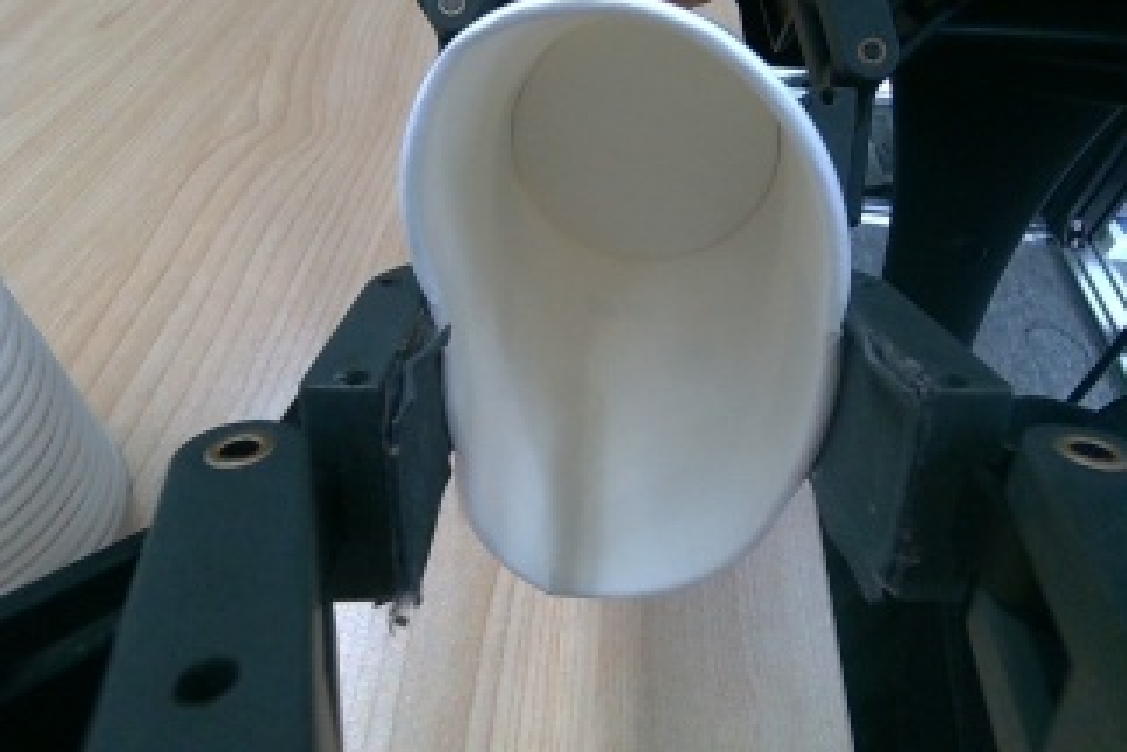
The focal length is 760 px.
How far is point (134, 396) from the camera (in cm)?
23.1
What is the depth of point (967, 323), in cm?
43.5
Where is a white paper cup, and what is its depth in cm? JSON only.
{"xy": [621, 201], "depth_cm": 13.6}
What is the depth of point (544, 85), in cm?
11.9
